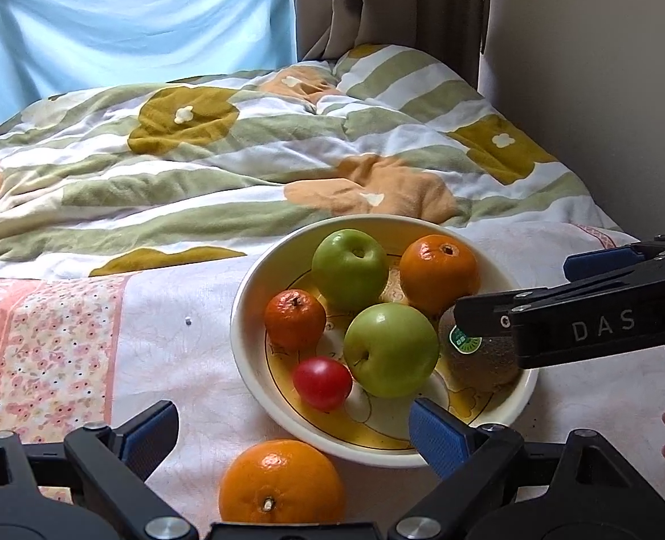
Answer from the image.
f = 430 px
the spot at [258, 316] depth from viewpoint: 27.4 cm.
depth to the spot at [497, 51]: 116.8 cm.
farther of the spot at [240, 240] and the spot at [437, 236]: The spot at [240, 240].
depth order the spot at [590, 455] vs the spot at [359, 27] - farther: The spot at [359, 27].
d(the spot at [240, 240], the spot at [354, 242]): 37.5 cm.
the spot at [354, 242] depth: 27.6 cm.
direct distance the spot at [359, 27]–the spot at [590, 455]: 121.7 cm.
